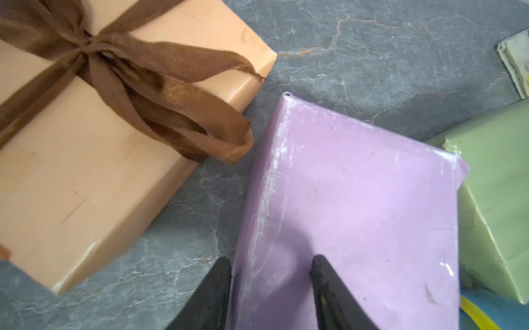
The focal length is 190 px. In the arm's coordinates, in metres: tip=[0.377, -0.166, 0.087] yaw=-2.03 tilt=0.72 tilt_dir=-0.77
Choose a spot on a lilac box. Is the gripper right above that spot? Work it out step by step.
Lilac box: pixel (353, 190)
Going straight down, the gripper lands at: (267, 267)
Error right in the image ≈ 0.044 m
Error up in the image ≈ 0.036 m
Image right, in the arm's axes = (cos(yaw), sin(yaw)) = (cos(-2.03), sin(-2.03)) = (-0.443, -0.896)
Image up, in the arm's axes = (-sin(yaw), cos(yaw)) = (0.896, -0.443)
Move = error right * image right + error up * image up = 0.044 * (-0.443, -0.896) + 0.036 * (0.896, -0.443) = (0.013, -0.055) m
Target = tip + move = (0.377, -0.166) + (0.013, -0.055) = (0.390, -0.221) m
Distance to move = sqrt(0.013^2 + (-0.055)^2) = 0.057 m
Lined up (within 0.02 m)? 0.057 >= 0.02, so no
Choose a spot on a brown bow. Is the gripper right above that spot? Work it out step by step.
Brown bow: pixel (140, 74)
Going straight down, the gripper lands at: (267, 267)
Error right in the image ≈ -0.069 m
Error up in the image ≈ 0.094 m
Image right, in the arm's axes = (cos(yaw), sin(yaw)) = (cos(-2.03), sin(-2.03)) = (-0.443, -0.896)
Image up, in the arm's axes = (-sin(yaw), cos(yaw)) = (0.896, -0.443)
Move = error right * image right + error up * image up = -0.069 * (-0.443, -0.896) + 0.094 * (0.896, -0.443) = (0.115, 0.020) m
Target = tip + move = (0.377, -0.166) + (0.115, 0.020) = (0.492, -0.146) m
Distance to move = sqrt(0.115^2 + 0.020^2) = 0.117 m
Lined up (within 0.02 m)? 0.117 >= 0.02, so no
